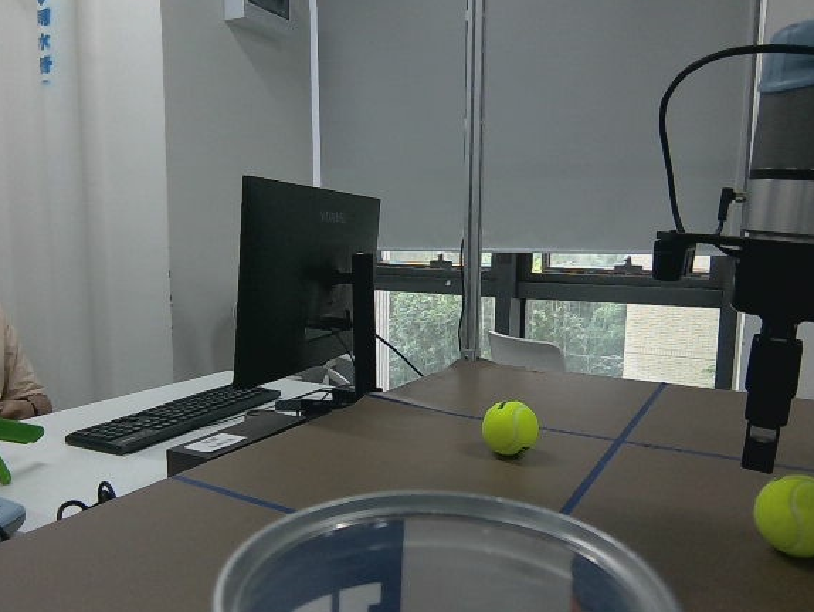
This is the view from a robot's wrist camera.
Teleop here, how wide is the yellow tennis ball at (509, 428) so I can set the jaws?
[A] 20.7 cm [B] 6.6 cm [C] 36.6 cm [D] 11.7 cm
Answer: [B] 6.6 cm
